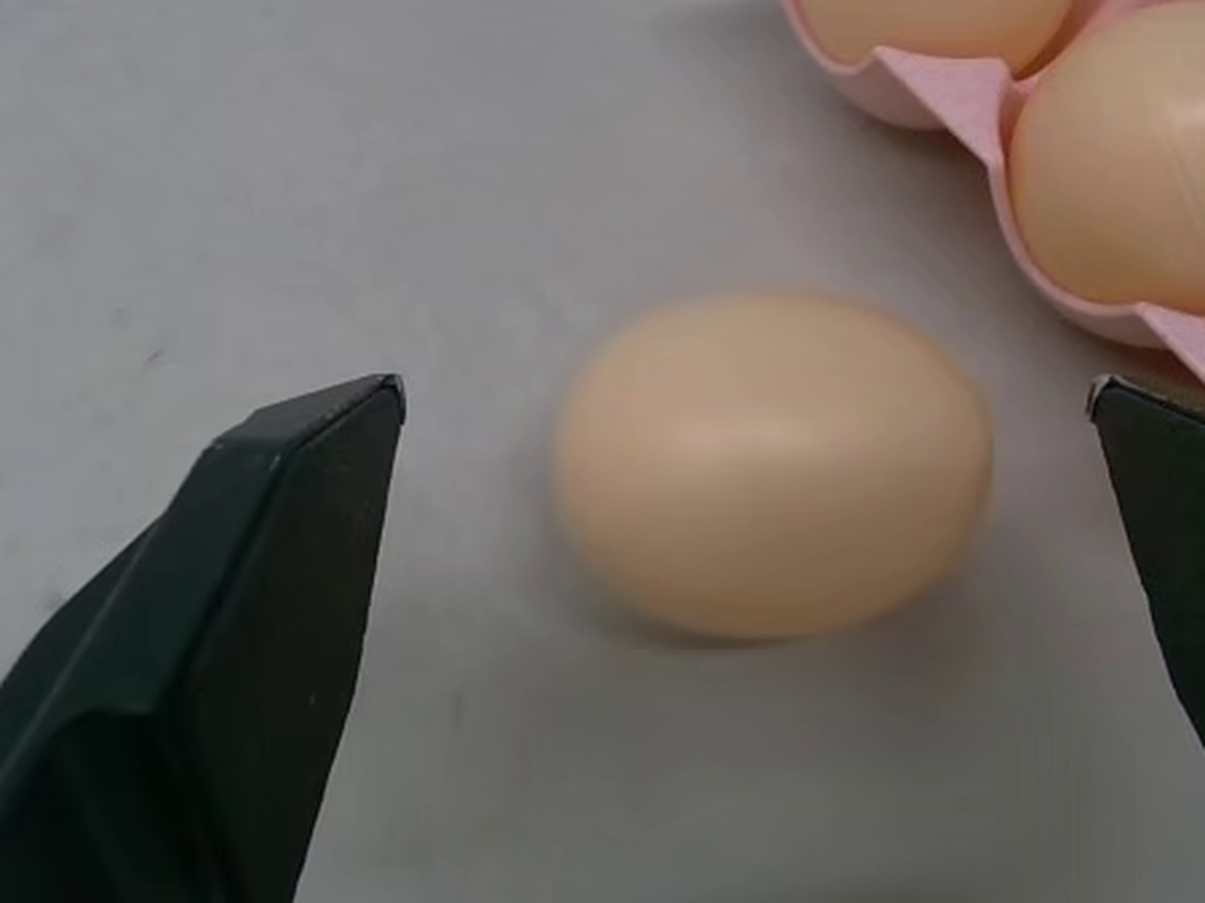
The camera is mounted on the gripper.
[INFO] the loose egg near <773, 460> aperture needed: 45 mm
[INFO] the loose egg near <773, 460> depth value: 99 mm
